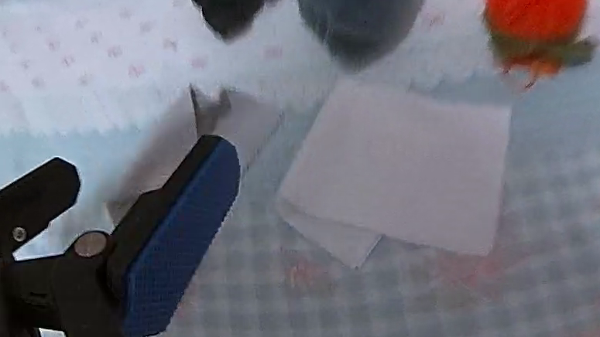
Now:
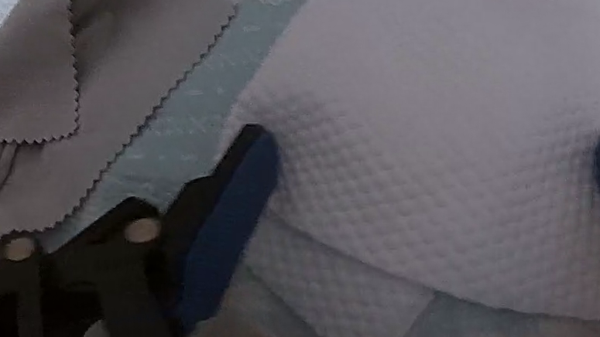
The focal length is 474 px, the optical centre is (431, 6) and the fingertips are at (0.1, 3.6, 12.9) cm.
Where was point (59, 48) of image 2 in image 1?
[189, 139]
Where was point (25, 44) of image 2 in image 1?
[168, 137]
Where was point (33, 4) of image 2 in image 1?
[170, 115]
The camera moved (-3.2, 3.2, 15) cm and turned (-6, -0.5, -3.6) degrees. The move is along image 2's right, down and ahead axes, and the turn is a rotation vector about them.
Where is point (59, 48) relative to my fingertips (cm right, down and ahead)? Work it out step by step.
Match in image 1: (189, 139)
Lens distortion: too large to triangulate
Estimated depth ~ 12.4 cm
Right of the camera ~ -12.7 cm
Down from the camera ~ 1.4 cm
From the fingertips = (right, down, depth) - fingertips = (-12.7, 1.4, 12.4) - (0.1, 3.6, 12.9) = (-12.8, -2.2, -0.5) cm
Between the fingers? no
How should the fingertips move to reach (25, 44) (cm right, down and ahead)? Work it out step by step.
Match in image 1: (168, 137)
Lens distortion: too large to triangulate
Estimated depth ~ 11.7 cm
Right of the camera ~ -13.9 cm
Down from the camera ~ 1.3 cm
From the fingertips = (right, down, depth) - fingertips = (-13.9, 1.3, 11.7) - (0.1, 3.6, 12.9) = (-14.0, -2.3, -1.2) cm
Between the fingers? no
